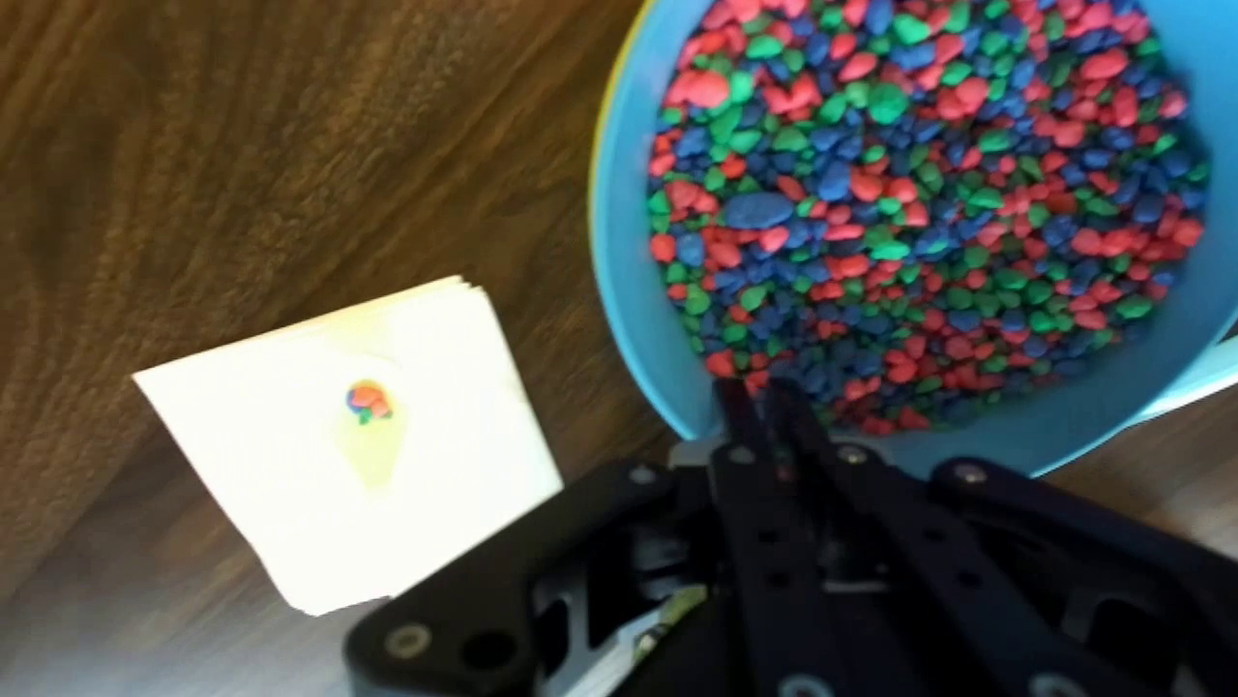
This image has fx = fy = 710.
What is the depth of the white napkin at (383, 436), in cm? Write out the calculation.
Physical size ≈ 12.6 cm
Opposite edges: (218, 503), (519, 382)
Size in pixels = √((519 − 218)² + (503 − 382)²) = 324 px
Depth = focal length × physical size ÷ size in pixels = 710 × 12.6 ÷ 324 = 27.6 cm
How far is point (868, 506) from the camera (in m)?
0.107
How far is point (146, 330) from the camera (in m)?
0.240
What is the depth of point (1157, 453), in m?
0.303
